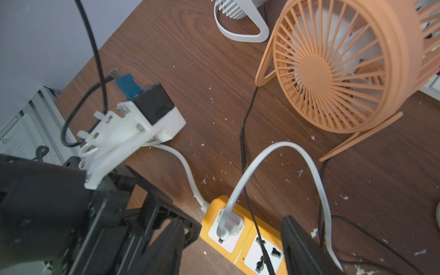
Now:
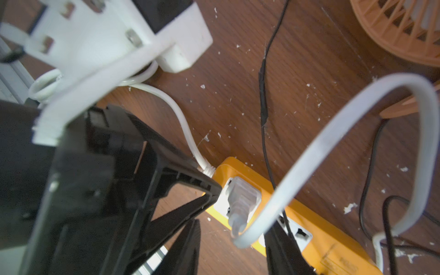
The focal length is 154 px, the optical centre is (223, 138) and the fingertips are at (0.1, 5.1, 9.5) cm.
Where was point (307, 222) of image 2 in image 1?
[278, 241]
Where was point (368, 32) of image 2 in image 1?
[299, 112]
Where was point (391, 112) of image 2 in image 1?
[327, 158]
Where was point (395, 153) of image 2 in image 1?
[337, 186]
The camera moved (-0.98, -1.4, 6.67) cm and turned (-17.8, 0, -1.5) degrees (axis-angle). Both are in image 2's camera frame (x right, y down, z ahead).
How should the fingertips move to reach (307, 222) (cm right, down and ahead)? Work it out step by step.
In image 1: (278, 241)
Lens distortion: small
Corrected for the turn = (278, 241) rotated by (17.8, 0, 1.5) degrees = (269, 183)
Disparity in y = 183 − 222 = -39 px
Pixels from centre = 183 − 138 = 45 px
Depth = (focal length × move down − pixels from centre × move ahead) / disparity = (154 × (-1.4) − 45 × 6.67) / (-39) = (-215.6 − 300.15) / (-39) = -515.75 / (-39) = 13.2 cm
Right of the camera ≈ 7.2 cm
Down from the camera ≈ 6.7 cm
Offset = (right, down, depth) − fingertips = (7.2, 6.7, 13.2) − (0.1, 5.1, 9.5) = (7.1, 1.6, 3.7) cm
Between the fingers? no
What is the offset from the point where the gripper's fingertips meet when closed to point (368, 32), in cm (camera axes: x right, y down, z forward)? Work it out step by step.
In image 1: (299, 112)
Lens distortion: small
Corrected for the turn = (299, 112) rotated by (17.8, 0, 1.5) degrees = (309, 61)
Disparity in x = 309 − 368 = -59 px
Pixels from centre = 309 − 223 = 86 px
Depth = (focal length × move right − pixels from centre × move ahead) / disparity = (154 × (-0.98) − 86 × 6.67) / (-59) = (-150.92 − 573.62) / (-59) = -724.54 / (-59) = 12.3 cm
Right of the camera ≈ 11.6 cm
Down from the camera ≈ -7.9 cm
Offset = (right, down, depth) − fingertips = (11.6, -7.9, 12.3) − (0.1, 5.1, 9.5) = (11.5, -13.0, 2.8) cm
Between the fingers? no
